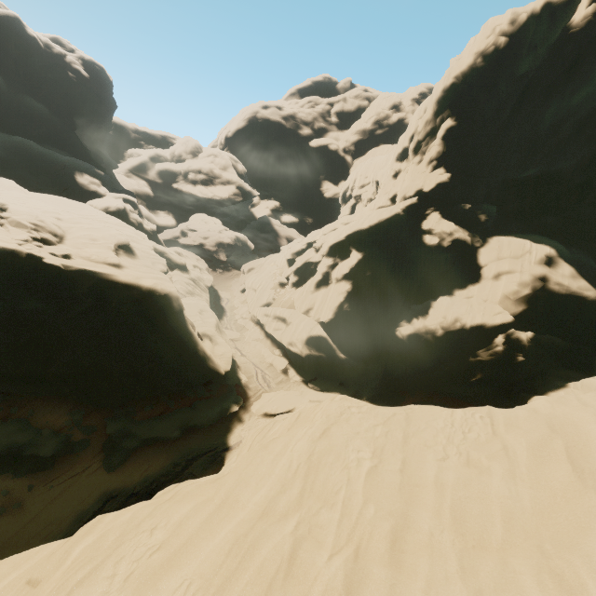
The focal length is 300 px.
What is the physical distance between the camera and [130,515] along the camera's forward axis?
9109mm

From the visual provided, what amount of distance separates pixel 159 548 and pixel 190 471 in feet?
44.0

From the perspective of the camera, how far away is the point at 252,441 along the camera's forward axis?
1689 cm

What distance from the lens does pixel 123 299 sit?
21.2 metres

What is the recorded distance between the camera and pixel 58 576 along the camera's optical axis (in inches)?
305

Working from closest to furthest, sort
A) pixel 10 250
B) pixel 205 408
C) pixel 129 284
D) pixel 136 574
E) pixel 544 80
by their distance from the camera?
pixel 136 574
pixel 10 250
pixel 129 284
pixel 205 408
pixel 544 80

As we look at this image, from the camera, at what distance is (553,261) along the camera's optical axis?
1089 inches

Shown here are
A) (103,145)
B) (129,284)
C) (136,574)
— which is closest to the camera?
(136,574)

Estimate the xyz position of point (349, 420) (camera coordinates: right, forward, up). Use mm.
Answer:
(2079, 11984, -4925)

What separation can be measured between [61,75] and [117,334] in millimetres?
59191

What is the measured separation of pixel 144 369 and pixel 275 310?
18.3 metres

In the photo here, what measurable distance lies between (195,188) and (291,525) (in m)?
83.7

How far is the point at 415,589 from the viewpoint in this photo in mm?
5730

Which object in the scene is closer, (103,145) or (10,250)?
(10,250)

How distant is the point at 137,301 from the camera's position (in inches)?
862

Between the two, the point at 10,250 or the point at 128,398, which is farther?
the point at 128,398

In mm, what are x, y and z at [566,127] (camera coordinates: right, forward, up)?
(28780, 31922, 18305)

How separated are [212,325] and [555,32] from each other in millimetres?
45276

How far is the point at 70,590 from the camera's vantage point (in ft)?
23.4

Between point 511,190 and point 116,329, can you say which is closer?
point 116,329

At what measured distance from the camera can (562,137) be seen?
32500mm

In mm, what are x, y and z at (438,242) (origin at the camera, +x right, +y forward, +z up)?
(14741, 31344, 5828)

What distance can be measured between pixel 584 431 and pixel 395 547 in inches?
251
